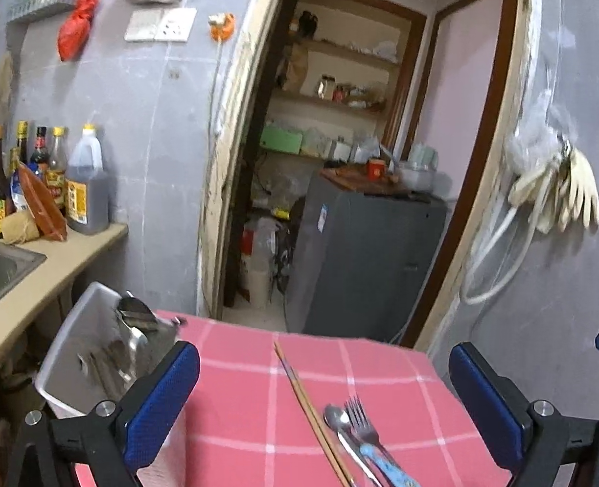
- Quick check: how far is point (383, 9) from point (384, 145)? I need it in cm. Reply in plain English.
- Point (384, 145) lies at a distance from point (383, 9) of about 96.3 cm.
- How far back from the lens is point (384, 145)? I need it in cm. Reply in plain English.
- The distance from the camera to point (384, 145) is 181.0 cm.
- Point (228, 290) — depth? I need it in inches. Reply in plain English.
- The z-distance from the camera to point (228, 290) is 65.3 in.
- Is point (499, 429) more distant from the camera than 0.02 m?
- Yes
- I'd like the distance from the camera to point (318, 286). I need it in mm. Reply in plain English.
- The depth of point (318, 286) is 1182 mm.
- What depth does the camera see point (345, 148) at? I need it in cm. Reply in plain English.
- The camera sees point (345, 148) at a depth of 183.6 cm.
